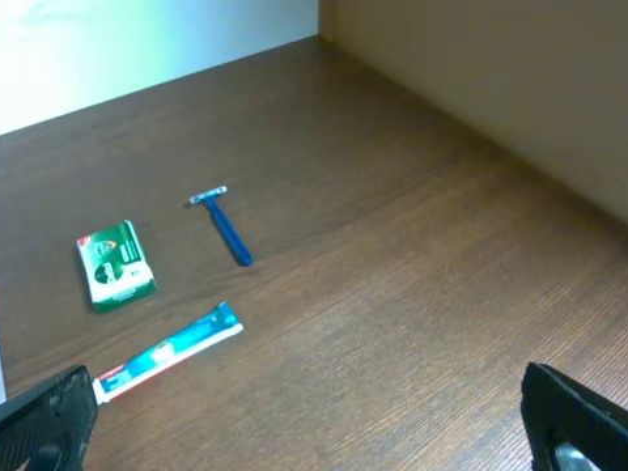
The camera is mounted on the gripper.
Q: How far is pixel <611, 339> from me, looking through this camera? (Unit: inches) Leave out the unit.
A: 15.4
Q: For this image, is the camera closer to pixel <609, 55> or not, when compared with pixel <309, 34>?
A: yes
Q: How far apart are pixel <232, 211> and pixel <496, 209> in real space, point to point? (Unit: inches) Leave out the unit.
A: 12.1
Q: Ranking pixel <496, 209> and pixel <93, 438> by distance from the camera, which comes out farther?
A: pixel <496, 209>
